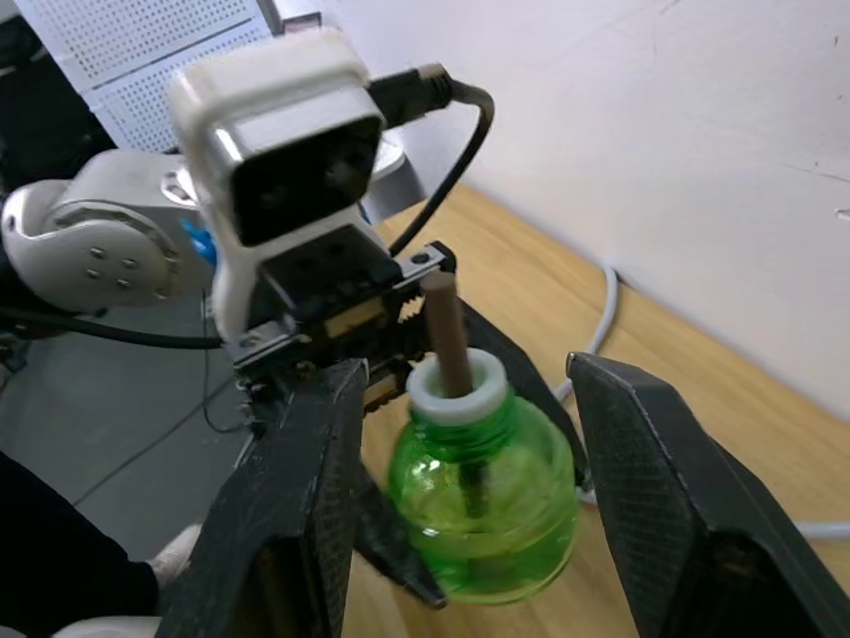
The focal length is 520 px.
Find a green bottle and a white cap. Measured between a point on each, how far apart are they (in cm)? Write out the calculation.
Green bottle: pixel (482, 484), depth ≈ 11.2 cm
White cap: pixel (482, 402), depth ≈ 10.7 cm
Offset across the image ≈ 1.9 cm
Depth offset = 11.2 - 10.7 = 0.5 cm
Distance = sqrt(offset across the image^2 + depth offset^2) = sqrt(1.9^2 + 0.5^2) = 2.0 cm
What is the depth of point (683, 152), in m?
0.291
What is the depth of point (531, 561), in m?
0.116
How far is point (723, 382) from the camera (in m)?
0.324
